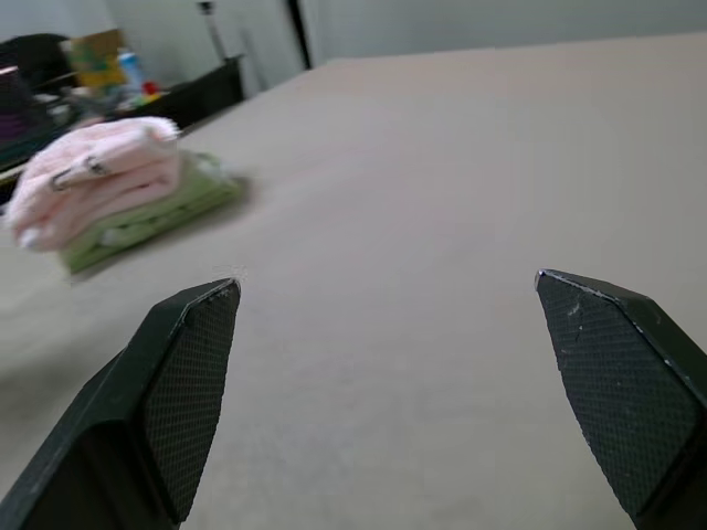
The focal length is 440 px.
Prompt: I need to know if pixel [71, 209] is closer than 35 inches to the camera.
Response: yep

Prompt: Find the distance between pixel [576, 385] and the camera. (Unit: inches) Roughly is fine. Leave out the unit.
Response: 3

Prompt: Please tell me the depth of pixel [356, 449] as seen from the camera. (Unit: inches) Roughly is fine. Leave out the unit.
Response: 7

Prompt: What's the z-distance of pixel [286, 188] from the camera, in inches? Roughly is fine. Leave out the unit.
Response: 17

